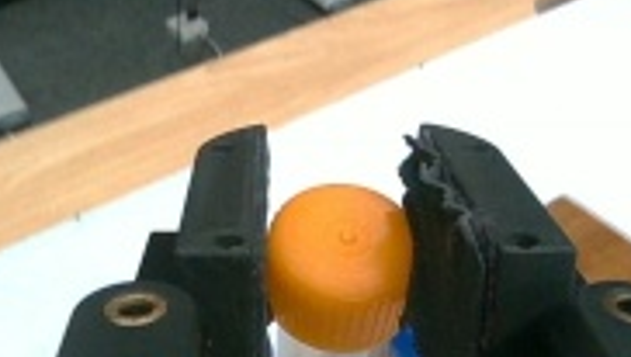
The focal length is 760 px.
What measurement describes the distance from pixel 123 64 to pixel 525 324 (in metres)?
1.503

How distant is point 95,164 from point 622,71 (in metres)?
0.283

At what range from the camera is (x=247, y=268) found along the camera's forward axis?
0.077 metres

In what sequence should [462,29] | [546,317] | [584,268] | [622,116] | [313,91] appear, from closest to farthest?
[546,317] → [584,268] → [622,116] → [313,91] → [462,29]

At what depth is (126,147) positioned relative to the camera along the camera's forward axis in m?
0.387

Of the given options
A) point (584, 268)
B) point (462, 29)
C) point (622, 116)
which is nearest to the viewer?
point (584, 268)

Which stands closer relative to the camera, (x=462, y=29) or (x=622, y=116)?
(x=622, y=116)

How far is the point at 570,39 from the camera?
0.436 metres

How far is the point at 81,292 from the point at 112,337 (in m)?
0.240

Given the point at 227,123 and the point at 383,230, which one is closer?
the point at 383,230

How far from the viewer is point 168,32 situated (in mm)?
1583

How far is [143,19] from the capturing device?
1.632 meters

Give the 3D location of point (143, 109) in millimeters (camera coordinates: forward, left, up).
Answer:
(413, 96, 39)

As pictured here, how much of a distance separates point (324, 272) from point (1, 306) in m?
0.237

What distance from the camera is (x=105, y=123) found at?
15.83 inches

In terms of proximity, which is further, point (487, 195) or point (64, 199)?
point (64, 199)

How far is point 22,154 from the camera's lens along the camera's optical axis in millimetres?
383

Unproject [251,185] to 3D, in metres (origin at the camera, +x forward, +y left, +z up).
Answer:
(0.090, 0.008, -0.001)

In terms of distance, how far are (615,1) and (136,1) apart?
4.533 feet

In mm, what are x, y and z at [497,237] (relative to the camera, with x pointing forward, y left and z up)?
(76, -18, -6)

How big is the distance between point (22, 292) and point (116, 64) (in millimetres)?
1275

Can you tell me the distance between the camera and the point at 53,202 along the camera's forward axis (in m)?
0.355

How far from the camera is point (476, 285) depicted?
0.076m
